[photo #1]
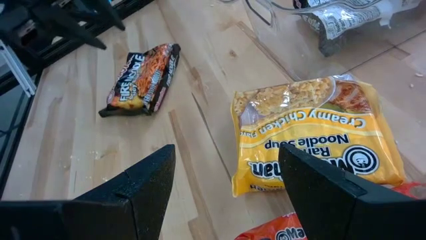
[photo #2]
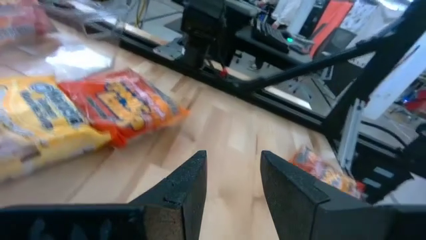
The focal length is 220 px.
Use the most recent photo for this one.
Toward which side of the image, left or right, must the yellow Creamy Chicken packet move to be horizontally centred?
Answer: right
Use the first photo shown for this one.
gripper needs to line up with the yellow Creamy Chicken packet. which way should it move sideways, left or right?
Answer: right
